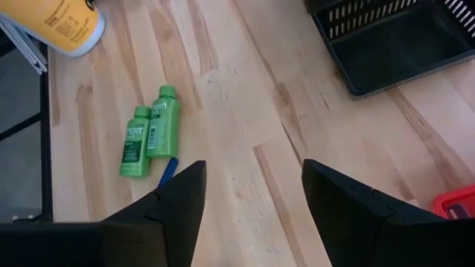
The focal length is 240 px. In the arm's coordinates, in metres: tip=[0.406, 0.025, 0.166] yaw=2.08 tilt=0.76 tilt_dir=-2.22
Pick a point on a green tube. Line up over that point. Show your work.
Green tube: at (136, 162)
Where the gripper would land: (302, 197)
Error right in the image ≈ -0.198 m
Error up in the image ≈ 0.044 m
Image right, in the arm's axes = (cos(yaw), sin(yaw)) = (cos(2.08), sin(2.08)) = (-0.487, 0.873)
Image up, in the arm's axes = (-sin(yaw), cos(yaw)) = (-0.873, -0.487)
Move = error right × image right + error up × image up = -0.198 × (-0.487, 0.873) + 0.044 × (-0.873, -0.487) = (0.058, -0.194) m
New position = tip + move = (0.406, 0.025) + (0.058, -0.194) = (0.464, -0.169) m
Length of the move = √(0.058² + (-0.194)²) = 0.202 m
Already lined up (within 0.02 m)? 0.202 ≥ 0.02, so no
